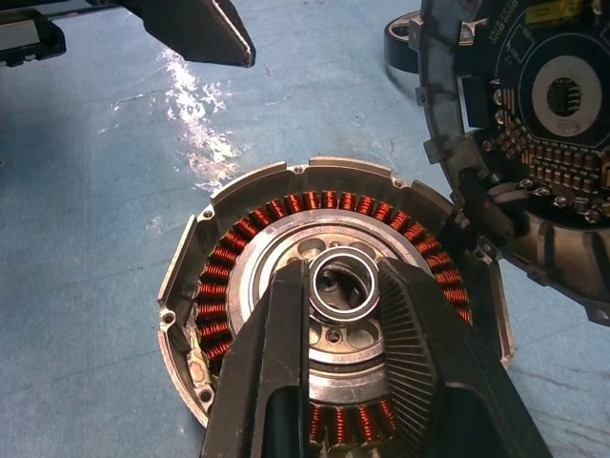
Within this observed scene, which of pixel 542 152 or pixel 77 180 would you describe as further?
pixel 77 180

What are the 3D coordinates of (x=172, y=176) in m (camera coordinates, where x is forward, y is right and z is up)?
(0.168, -0.057, 0.024)

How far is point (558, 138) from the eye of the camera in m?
0.079

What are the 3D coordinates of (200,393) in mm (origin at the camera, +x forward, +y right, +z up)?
(92, -24, -40)

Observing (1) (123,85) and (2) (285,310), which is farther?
(1) (123,85)

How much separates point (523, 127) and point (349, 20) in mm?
211

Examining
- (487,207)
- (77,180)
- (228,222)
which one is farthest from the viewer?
(77,180)

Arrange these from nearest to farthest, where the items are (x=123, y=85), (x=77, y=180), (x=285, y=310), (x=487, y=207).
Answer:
1. (x=285, y=310)
2. (x=487, y=207)
3. (x=77, y=180)
4. (x=123, y=85)

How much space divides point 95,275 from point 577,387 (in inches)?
6.61

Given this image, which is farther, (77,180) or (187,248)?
(77,180)

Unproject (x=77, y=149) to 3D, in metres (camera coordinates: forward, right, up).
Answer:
(0.177, -0.105, 0.038)

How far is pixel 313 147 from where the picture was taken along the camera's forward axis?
181mm

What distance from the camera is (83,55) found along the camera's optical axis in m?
0.223

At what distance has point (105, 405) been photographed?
0.378 feet

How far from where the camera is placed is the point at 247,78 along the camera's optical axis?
8.37 inches

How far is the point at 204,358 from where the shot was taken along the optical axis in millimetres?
98

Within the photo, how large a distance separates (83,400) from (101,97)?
155 millimetres

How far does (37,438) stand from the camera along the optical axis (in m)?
0.110

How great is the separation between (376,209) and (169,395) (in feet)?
0.293

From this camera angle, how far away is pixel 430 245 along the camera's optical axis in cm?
11.8

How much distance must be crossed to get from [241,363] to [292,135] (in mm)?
140

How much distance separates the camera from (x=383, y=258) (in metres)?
0.097

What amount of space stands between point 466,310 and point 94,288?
0.125 meters
